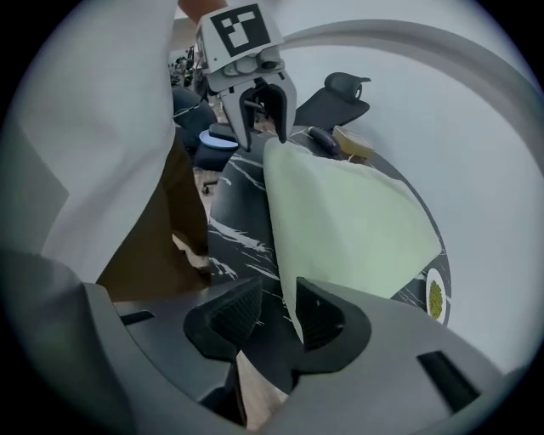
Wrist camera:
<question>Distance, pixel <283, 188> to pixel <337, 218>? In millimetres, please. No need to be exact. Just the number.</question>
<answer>90</answer>
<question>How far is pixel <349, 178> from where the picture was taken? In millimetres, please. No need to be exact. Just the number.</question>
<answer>230</answer>
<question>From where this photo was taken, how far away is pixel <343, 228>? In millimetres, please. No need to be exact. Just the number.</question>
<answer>160</answer>
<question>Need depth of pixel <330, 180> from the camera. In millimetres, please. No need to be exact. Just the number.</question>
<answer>210</answer>
